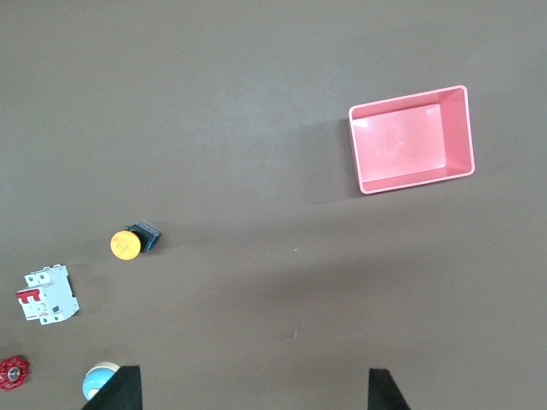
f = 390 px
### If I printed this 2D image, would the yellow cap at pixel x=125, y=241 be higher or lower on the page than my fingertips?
higher

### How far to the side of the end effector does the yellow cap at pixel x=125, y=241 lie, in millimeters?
192 left

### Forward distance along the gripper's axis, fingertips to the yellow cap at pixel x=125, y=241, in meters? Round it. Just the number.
0.34

